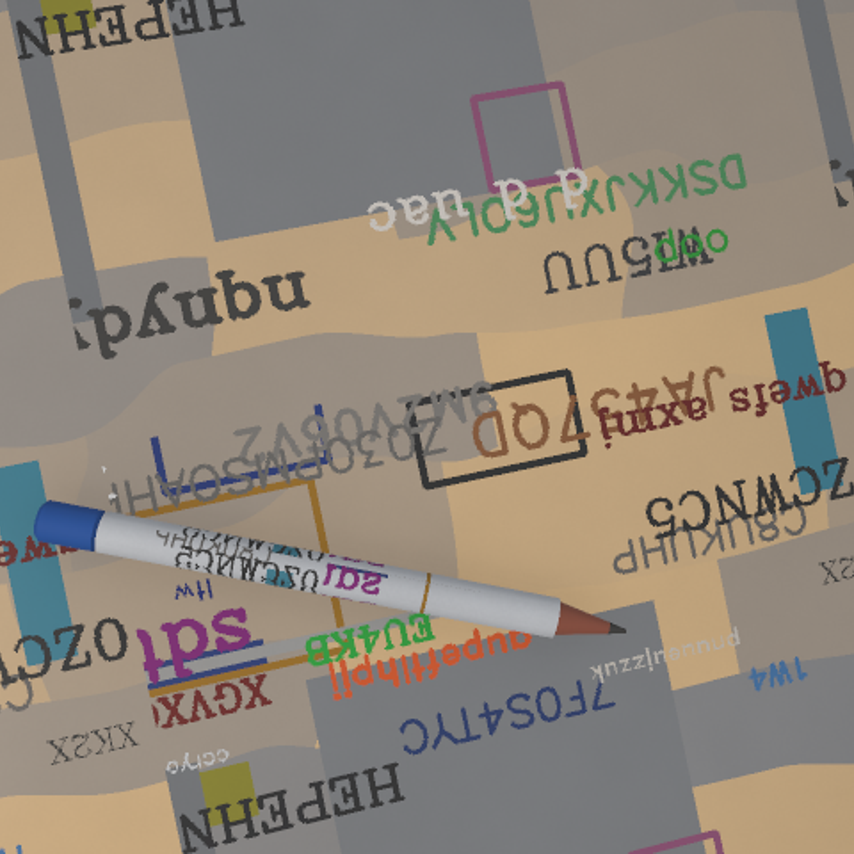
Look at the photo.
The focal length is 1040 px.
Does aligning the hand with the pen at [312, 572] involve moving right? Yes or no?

No.

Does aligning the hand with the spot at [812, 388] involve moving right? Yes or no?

Yes.

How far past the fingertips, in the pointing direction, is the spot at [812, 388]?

17.4cm.

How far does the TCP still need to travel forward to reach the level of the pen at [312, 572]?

14.2cm.

